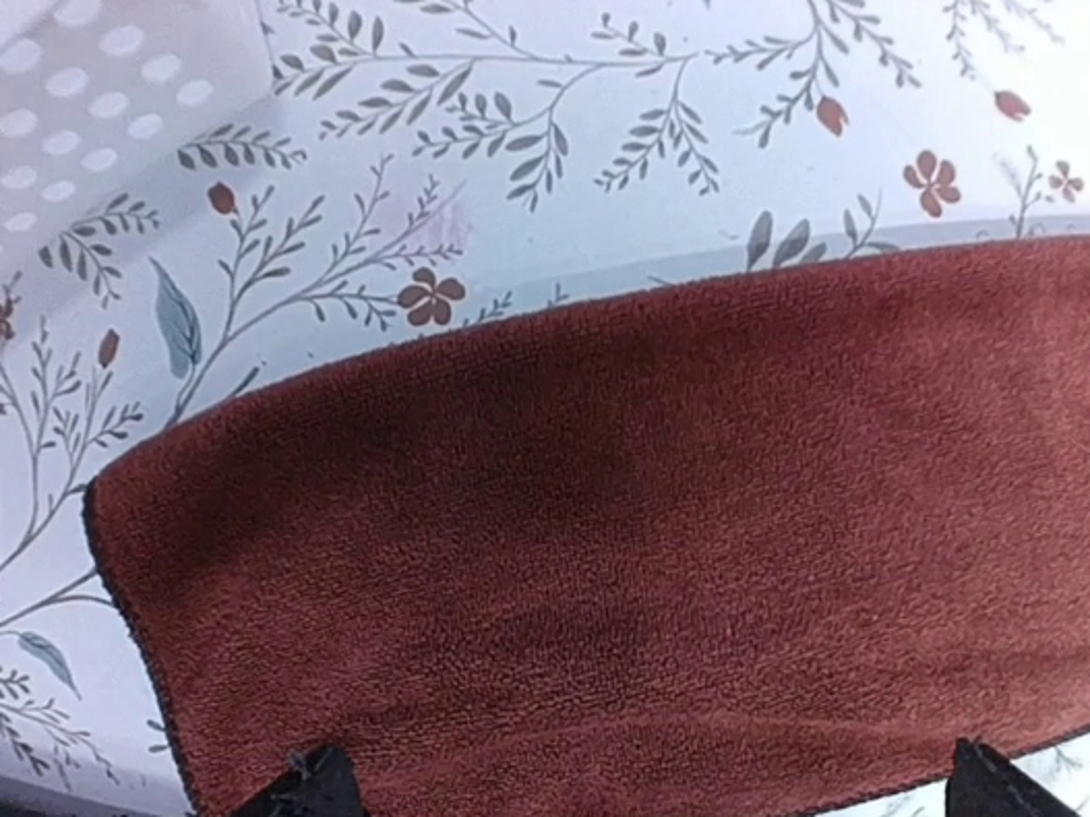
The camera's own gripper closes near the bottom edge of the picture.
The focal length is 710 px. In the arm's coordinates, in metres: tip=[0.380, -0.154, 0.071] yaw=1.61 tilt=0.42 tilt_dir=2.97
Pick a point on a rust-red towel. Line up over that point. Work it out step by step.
Rust-red towel: at (631, 576)
Spot straight below the gripper: (629, 661)
Gap right in the image ≈ 0.001 m
Gap up in the image ≈ 0.019 m
Image right, in the arm's axes = (cos(yaw), sin(yaw)) = (cos(1.61), sin(1.61)) = (-0.039, 0.999)
Image up, in the arm's axes = (-sin(yaw), cos(yaw)) = (-0.999, -0.039)
Move = gap right × image right + gap up × image up = 0.001 × (-0.039, 0.999) + 0.019 × (-0.999, -0.039) = (-0.019, 0.000) m
Target = tip + move = (0.380, -0.154) + (-0.019, 0.000) = (0.361, -0.154) m
Distance to move = √((-0.019)² + 0.000²) = 0.019 m
Lined up already (within 0.02 m)? 0.019 < 0.02, so yes
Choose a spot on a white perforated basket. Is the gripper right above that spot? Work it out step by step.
White perforated basket: at (127, 48)
Spot straight below the gripper: (629, 661)
Gap right in the image ≈ -0.101 m
Gap up in the image ≈ 0.127 m
Image right, in the arm's axes = (cos(yaw), sin(yaw)) = (cos(1.61), sin(1.61)) = (-0.039, 0.999)
Image up, in the arm's axes = (-sin(yaw), cos(yaw)) = (-0.999, -0.039)
Move = gap right × image right + gap up × image up = -0.101 × (-0.039, 0.999) + 0.127 × (-0.999, -0.039) = (-0.123, -0.106) m
Target = tip + move = (0.380, -0.154) + (-0.123, -0.106) = (0.257, -0.260) m
Distance to move = √((-0.123)² + (-0.106)²) = 0.162 m
Lined up (within 0.02 m)? 0.162 ≥ 0.02, so no
